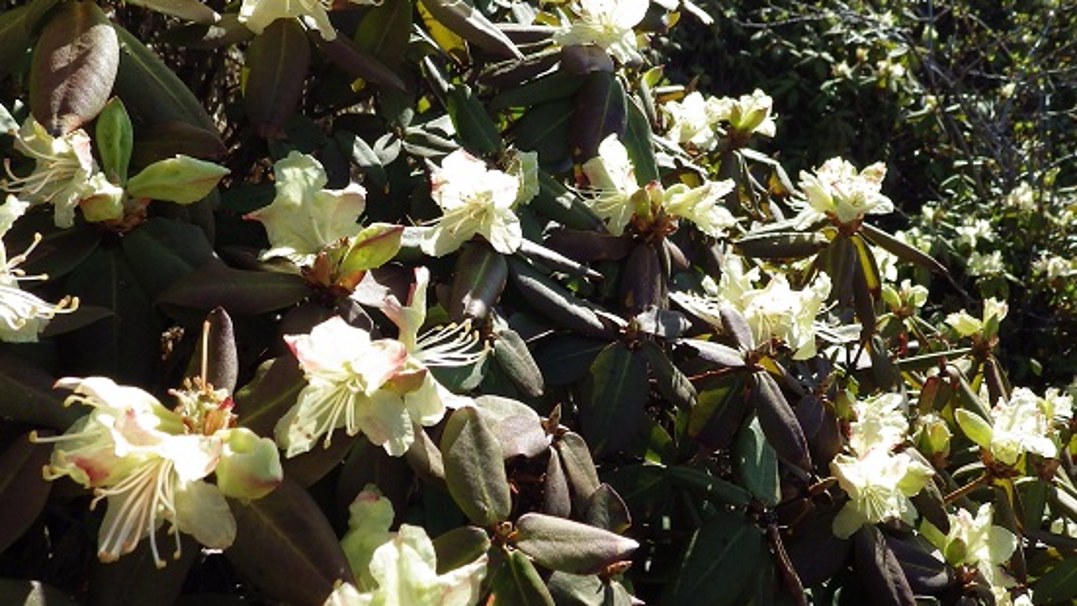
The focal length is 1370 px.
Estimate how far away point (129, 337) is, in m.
0.38
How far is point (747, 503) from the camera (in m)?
0.46
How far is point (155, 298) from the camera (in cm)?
38.1
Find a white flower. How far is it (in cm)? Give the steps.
Pixel: (161, 464)
Opposite edges: (40, 440), (270, 489)
Apparent size = sqrt((270 - 40)**2 + (489 - 440)**2) = 235 px
Real size ~ 5.4 cm
Depth = focal length * real size / apparent size = 1370 * 5.4 / 235 = 31.5 cm
